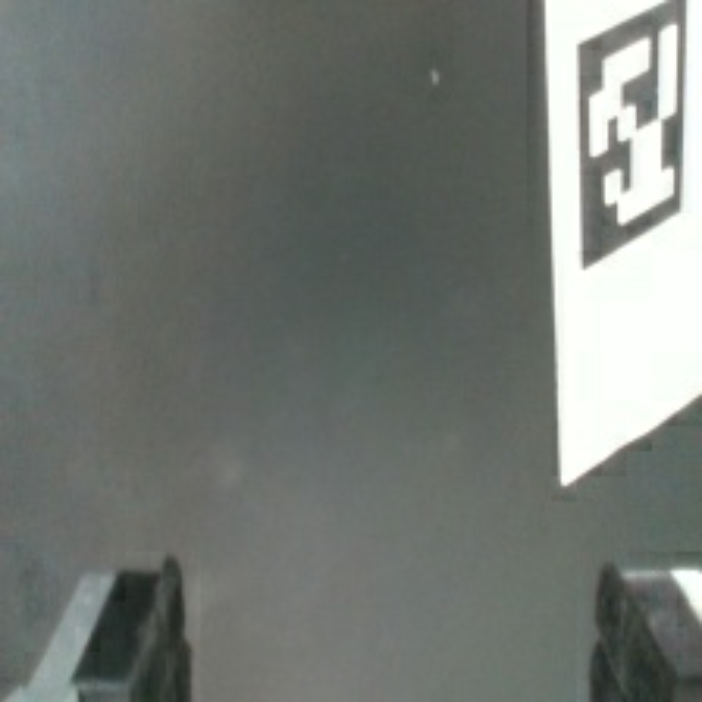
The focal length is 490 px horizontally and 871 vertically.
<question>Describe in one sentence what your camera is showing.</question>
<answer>A mostly bare dark grey surface is in view, with a white sheet bearing a black-and-white square marker at the upper right and the tips of my gripper at the bottom corners.</answer>
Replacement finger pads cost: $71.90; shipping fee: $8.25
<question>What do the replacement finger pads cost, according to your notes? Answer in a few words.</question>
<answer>$71.90</answer>
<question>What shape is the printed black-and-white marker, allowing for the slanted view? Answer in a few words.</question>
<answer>Square, skewed by the angle</answer>
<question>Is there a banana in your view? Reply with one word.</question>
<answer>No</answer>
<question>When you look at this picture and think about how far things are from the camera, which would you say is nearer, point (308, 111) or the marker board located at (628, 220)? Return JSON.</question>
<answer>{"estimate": "point (308, 111)"}</answer>
